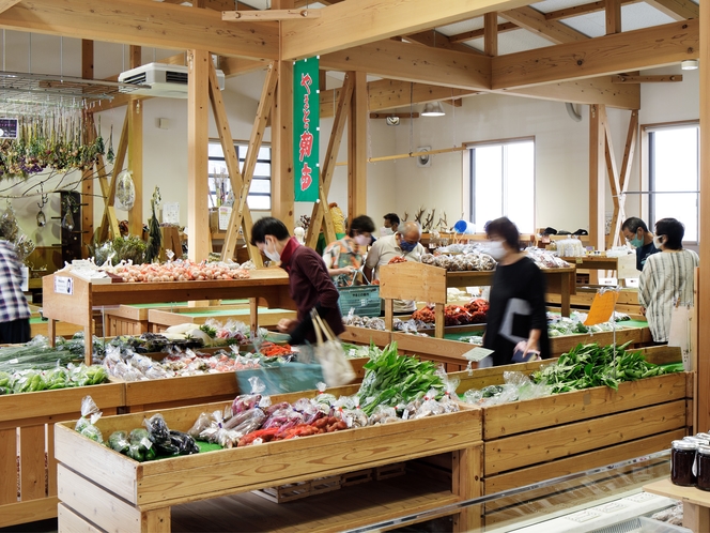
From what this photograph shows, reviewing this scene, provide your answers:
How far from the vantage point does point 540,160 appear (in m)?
15.9

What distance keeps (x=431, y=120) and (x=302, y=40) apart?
10.0 m

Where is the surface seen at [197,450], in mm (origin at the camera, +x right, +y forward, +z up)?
(-656, 3547, -763)

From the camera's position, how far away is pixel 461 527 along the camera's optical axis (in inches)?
102

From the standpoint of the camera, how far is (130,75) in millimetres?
9061

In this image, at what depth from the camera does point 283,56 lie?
8.90 meters

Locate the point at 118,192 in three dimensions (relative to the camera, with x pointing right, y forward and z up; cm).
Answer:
(-321, 1154, 101)

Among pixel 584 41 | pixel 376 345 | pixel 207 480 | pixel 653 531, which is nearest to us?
pixel 653 531

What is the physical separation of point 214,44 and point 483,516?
22.4 feet

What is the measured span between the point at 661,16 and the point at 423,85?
379 centimetres

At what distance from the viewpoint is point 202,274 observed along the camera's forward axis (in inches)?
232

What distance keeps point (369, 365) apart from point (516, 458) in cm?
90

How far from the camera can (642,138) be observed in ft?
47.3

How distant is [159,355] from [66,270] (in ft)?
2.88

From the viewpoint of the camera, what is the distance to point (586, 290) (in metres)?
10.8

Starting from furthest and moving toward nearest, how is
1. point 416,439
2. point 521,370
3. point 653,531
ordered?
point 521,370 → point 416,439 → point 653,531

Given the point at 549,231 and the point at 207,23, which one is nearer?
the point at 207,23

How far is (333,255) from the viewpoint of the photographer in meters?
8.27

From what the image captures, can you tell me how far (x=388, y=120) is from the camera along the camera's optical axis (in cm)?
1786

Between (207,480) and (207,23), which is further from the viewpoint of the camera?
(207,23)

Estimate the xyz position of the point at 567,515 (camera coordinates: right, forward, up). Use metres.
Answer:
(0.68, 2.78, -0.80)

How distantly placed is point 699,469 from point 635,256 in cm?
843
